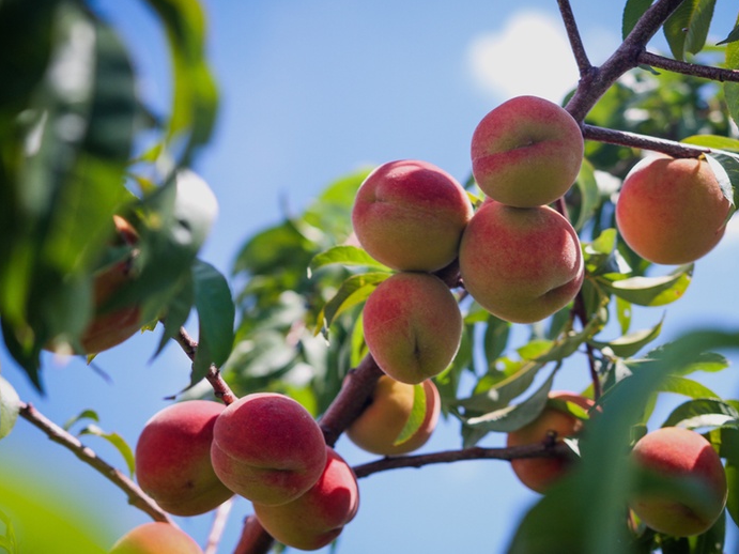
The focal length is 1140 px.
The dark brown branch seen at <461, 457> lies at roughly 28.0 inches from the camera.
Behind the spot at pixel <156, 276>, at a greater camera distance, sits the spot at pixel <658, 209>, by 10.9 inches.
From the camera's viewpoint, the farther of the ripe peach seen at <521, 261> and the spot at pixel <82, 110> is the ripe peach seen at <521, 261>.
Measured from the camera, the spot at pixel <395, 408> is 30.2 inches away.
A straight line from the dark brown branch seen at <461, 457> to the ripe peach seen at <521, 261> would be 5.8 inches long.
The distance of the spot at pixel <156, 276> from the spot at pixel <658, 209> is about 14.5 inches.
